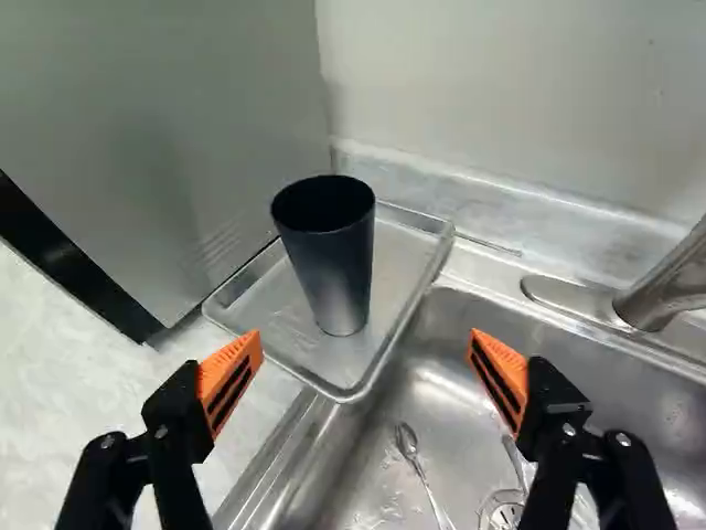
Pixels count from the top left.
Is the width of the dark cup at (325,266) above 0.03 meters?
yes
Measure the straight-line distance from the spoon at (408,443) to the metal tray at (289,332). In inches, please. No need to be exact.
11 inches
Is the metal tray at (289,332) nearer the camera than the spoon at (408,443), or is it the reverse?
the metal tray
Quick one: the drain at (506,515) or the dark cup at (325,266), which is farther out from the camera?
the drain
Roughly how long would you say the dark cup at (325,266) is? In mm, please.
159 millimeters
